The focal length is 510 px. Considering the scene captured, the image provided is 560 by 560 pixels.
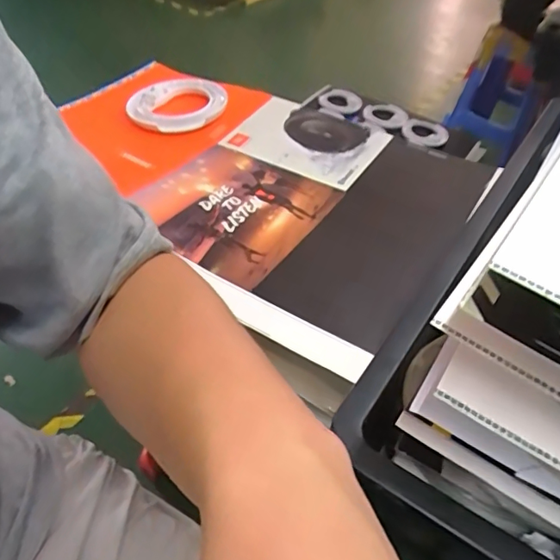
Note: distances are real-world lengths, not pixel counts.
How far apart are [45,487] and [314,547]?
0.378 meters

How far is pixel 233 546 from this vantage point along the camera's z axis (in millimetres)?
150

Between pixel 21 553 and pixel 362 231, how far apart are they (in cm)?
42.8

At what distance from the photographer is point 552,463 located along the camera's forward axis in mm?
197

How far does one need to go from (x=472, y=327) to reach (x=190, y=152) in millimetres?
498

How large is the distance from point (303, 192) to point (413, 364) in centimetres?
31.2

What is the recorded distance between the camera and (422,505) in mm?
240

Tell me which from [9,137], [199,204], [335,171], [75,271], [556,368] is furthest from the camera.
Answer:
[335,171]

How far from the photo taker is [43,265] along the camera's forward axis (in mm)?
265

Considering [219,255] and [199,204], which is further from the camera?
[199,204]

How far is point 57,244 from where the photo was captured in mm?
261

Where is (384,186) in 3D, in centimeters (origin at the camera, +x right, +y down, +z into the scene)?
(11.6, -10.3, 56.6)

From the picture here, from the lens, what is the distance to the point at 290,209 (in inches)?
22.10

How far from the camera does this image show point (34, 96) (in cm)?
24.8

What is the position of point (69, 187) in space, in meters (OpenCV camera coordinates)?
(-0.107, -0.047, 0.261)

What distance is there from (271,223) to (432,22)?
2.225 m

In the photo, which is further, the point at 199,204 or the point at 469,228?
the point at 199,204

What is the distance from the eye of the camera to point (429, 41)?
2.352 meters

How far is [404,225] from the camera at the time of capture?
1.738 feet

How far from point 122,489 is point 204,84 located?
1.714 ft

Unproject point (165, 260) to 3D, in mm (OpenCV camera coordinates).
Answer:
(-71, -12, 317)

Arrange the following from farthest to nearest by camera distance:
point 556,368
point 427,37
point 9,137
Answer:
point 427,37, point 9,137, point 556,368

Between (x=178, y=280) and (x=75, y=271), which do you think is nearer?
(x=75, y=271)
